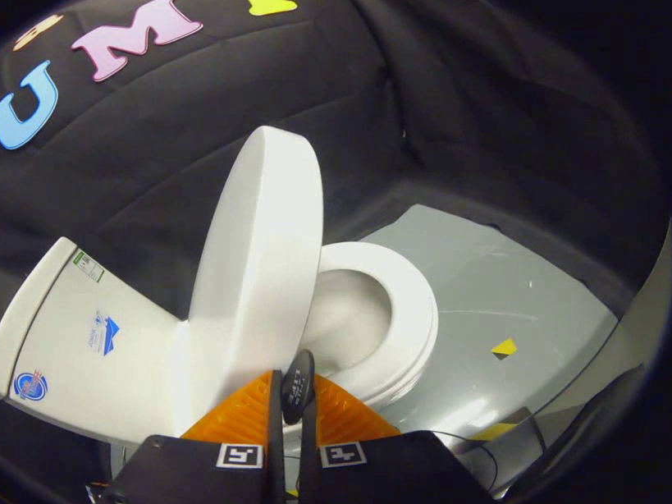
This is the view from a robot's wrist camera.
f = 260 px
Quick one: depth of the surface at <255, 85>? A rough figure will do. 64 centimeters.
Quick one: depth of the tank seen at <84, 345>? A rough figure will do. 23 centimeters.
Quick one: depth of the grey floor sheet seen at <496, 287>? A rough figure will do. 65 centimeters.
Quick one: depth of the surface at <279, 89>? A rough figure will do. 68 centimeters.
